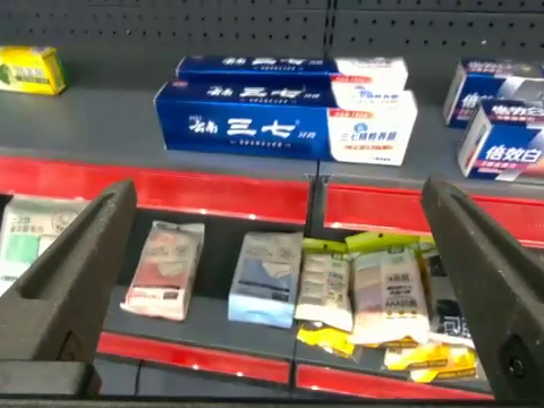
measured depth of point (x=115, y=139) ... 14.8 inches
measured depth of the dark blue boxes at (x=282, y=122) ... 12.8 inches
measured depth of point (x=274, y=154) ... 13.7 inches
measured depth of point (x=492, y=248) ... 3.8 inches
